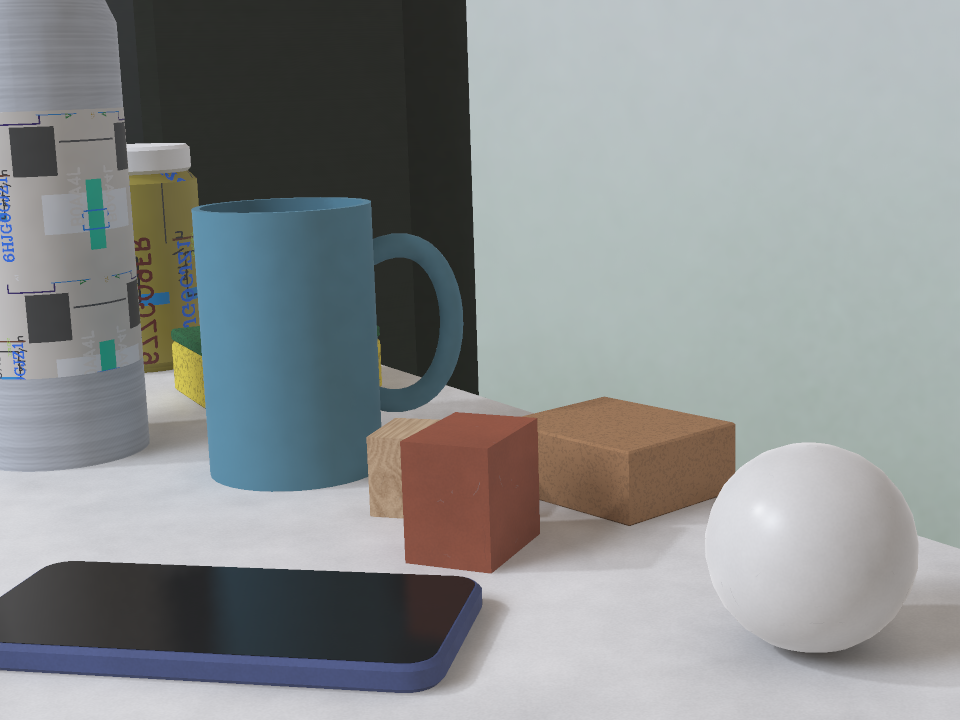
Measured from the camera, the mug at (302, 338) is 54.3 cm away.
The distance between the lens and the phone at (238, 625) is 39.5 cm.
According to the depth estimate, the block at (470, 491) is 45.1 cm from the camera.
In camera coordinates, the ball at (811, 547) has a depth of 35.6 cm.
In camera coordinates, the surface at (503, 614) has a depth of 41.9 cm.
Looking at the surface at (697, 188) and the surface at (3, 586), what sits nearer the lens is the surface at (3, 586).
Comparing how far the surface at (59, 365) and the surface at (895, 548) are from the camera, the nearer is the surface at (895, 548).
